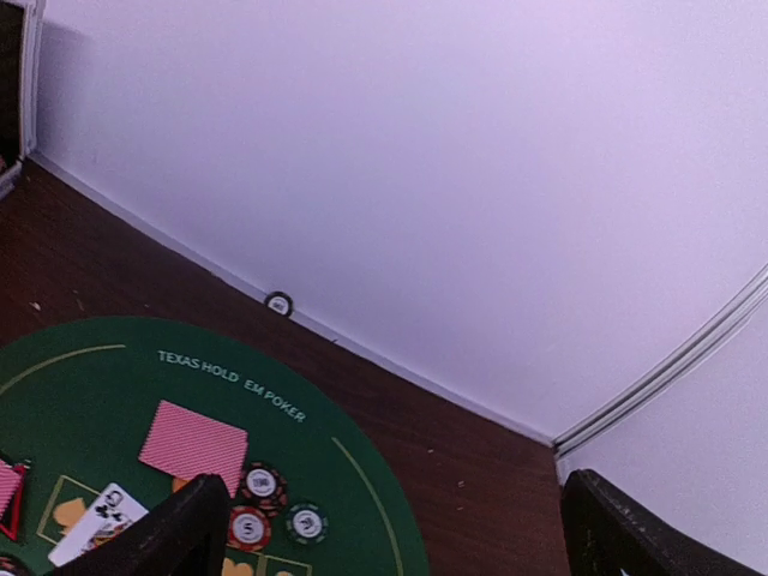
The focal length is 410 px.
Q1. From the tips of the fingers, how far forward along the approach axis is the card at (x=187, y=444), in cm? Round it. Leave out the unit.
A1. 17

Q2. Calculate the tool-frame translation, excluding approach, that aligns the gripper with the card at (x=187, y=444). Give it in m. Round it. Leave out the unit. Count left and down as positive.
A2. 0.18, 0.17

